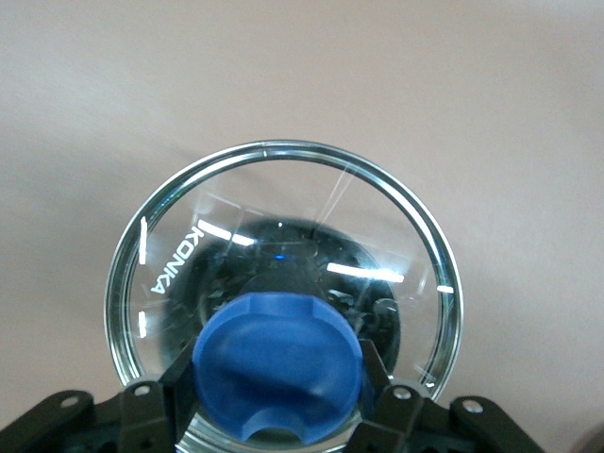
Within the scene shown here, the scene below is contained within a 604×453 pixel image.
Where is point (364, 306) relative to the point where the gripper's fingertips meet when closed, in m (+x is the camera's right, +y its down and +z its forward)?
(0.042, -0.023, 0.028)

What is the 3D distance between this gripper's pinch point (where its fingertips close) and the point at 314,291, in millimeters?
40

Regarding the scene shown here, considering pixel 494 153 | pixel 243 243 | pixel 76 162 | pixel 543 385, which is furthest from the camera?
pixel 543 385

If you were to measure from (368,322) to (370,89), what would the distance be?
22.0 cm

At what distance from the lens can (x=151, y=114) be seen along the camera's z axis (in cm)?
31.6

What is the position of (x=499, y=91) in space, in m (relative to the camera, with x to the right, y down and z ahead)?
(0.178, -0.128, 0.332)

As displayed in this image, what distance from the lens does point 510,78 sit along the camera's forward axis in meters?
0.331

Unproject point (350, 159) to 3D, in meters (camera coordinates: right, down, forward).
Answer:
(0.021, -0.033, 0.173)

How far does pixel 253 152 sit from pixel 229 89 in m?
0.175

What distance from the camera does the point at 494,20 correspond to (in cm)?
32.6

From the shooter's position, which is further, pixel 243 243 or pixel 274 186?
pixel 274 186

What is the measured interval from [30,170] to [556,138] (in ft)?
1.557

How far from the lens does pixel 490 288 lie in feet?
1.140

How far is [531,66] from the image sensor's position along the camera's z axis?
332 millimetres

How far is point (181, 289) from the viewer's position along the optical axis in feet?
0.595

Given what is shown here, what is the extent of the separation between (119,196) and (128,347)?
0.185 meters

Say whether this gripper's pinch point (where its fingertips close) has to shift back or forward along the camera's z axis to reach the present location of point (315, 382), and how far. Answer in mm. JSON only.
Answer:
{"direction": "back", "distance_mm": 35}

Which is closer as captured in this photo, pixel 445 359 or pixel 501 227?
pixel 445 359

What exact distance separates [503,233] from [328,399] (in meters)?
0.285

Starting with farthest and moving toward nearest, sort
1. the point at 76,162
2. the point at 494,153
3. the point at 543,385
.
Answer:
the point at 543,385
the point at 494,153
the point at 76,162

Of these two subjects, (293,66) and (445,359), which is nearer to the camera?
(445,359)

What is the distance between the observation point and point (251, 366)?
12.8cm

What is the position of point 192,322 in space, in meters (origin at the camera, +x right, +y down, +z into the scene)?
(-0.057, 0.046, 0.184)

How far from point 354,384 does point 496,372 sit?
297 millimetres

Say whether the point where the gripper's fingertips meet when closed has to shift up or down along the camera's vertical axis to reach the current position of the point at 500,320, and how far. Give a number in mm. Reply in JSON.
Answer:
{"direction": "down", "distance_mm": 25}

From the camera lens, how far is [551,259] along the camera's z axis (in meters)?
0.349

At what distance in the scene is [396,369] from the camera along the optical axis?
23.8cm
